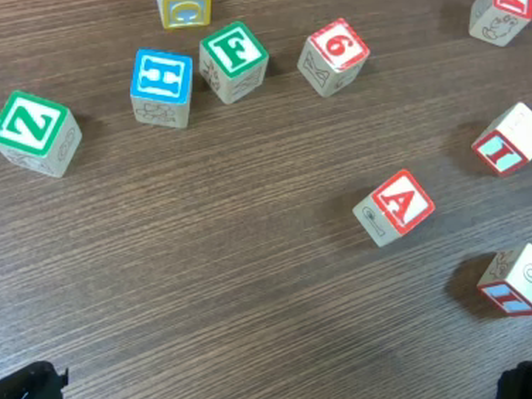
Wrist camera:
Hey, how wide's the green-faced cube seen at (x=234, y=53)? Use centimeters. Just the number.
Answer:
3.8
